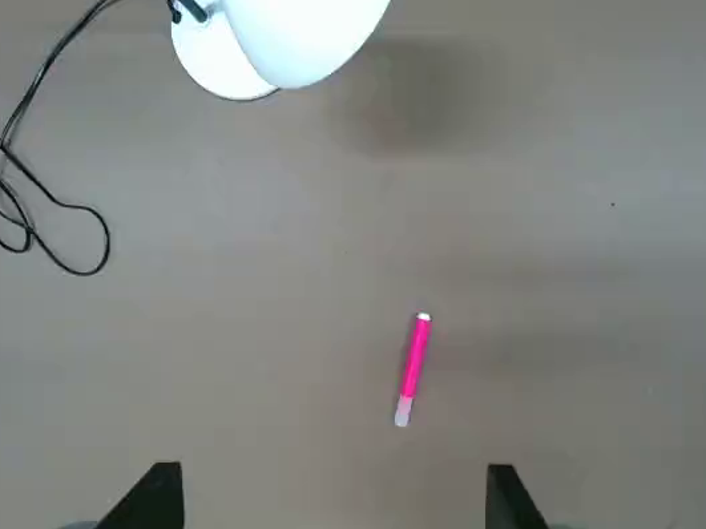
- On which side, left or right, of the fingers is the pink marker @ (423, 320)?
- Right, I think.
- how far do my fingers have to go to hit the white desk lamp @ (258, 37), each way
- I'd say 5.4 cm left, 18.2 cm up and 15.3 cm forward.
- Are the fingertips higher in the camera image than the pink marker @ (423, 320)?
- No.
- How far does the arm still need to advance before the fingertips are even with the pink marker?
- Approximately 42.2 cm.
